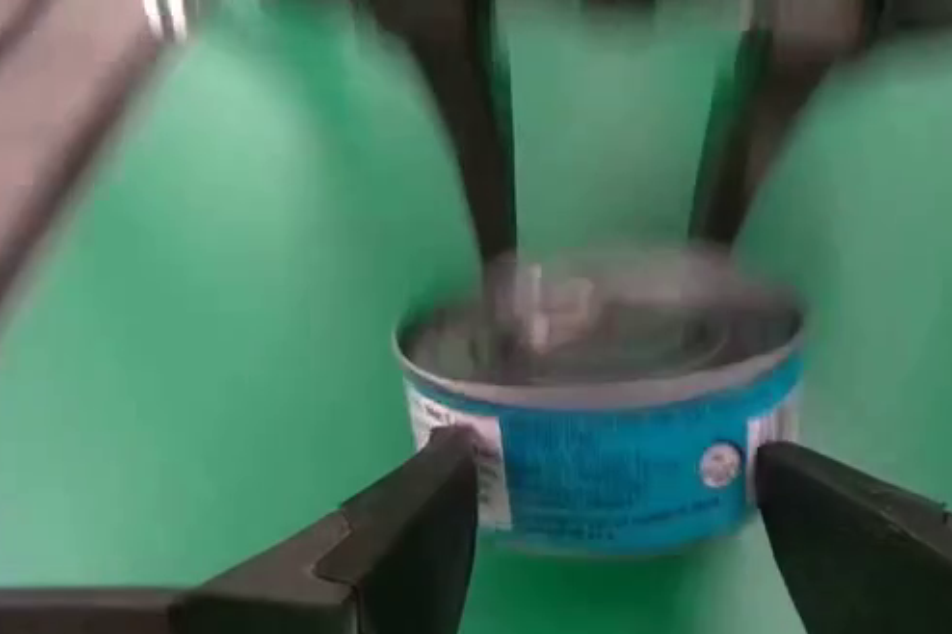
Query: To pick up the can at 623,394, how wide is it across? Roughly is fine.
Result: 3 inches.
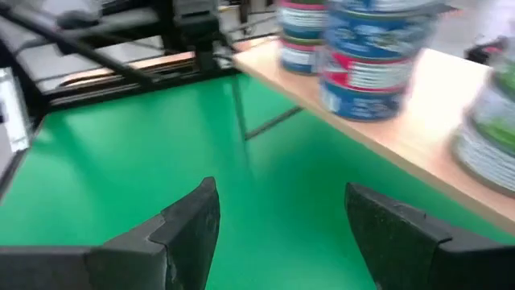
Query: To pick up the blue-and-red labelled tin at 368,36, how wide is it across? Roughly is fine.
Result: 1 inch.
